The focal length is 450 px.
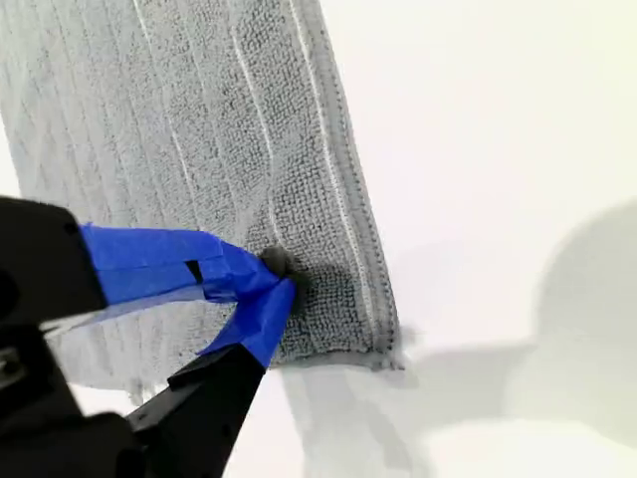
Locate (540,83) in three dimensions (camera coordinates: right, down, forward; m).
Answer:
(0.045, -0.032, 0.094)

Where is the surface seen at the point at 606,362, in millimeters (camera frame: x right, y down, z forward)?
(61, 27, 98)

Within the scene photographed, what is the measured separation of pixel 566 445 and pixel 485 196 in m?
0.06

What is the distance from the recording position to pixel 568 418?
10.4 centimetres

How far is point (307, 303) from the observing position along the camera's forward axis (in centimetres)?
14.8

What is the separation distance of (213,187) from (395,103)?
3.38 inches

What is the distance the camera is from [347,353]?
142 mm

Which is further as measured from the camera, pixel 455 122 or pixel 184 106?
pixel 184 106

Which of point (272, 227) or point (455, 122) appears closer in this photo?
point (455, 122)

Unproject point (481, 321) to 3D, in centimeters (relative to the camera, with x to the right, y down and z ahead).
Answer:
(3.9, 2.0, 11.2)

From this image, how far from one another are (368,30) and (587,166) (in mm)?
63

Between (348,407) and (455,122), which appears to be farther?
(348,407)

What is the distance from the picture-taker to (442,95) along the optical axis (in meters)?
0.11

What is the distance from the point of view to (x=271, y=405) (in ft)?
0.56

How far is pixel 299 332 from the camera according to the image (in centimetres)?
15.3

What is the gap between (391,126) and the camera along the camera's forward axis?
119 mm

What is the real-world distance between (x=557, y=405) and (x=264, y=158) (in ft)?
0.36

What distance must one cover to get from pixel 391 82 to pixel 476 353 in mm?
72

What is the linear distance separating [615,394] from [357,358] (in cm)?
6.7

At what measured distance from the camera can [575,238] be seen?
96 millimetres

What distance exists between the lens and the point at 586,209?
0.09 meters
